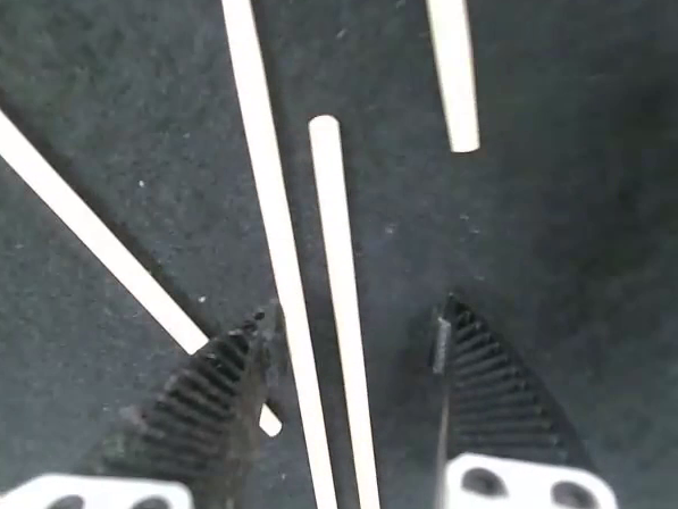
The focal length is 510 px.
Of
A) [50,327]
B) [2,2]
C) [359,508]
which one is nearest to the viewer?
[2,2]

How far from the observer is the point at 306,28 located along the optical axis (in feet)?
0.354

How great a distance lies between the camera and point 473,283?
0.134 meters

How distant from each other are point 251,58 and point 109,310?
7.0 cm

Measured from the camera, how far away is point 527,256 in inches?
5.23

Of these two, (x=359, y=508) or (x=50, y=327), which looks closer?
(x=50, y=327)

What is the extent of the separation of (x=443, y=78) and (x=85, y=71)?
76mm

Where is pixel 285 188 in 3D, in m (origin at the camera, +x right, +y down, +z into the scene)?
(-0.012, -0.016, 0.120)

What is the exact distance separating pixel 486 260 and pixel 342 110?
5.3cm

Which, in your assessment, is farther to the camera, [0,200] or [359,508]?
[359,508]

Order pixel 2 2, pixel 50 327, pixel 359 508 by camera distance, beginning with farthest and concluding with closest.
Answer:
pixel 359 508
pixel 50 327
pixel 2 2

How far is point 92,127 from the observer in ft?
0.365

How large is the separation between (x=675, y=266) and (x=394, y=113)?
0.284ft

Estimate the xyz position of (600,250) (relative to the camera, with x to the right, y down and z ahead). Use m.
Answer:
(0.067, -0.001, 0.134)

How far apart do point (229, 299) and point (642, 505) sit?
0.502 ft

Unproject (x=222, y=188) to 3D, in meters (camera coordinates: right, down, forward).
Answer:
(-0.027, -0.015, 0.119)

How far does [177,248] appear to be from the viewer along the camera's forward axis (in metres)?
0.123

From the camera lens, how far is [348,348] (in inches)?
5.40

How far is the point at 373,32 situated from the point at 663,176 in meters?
0.080

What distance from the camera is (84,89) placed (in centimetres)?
10.8

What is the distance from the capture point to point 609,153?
4.91 inches

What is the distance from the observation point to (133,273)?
12.4cm
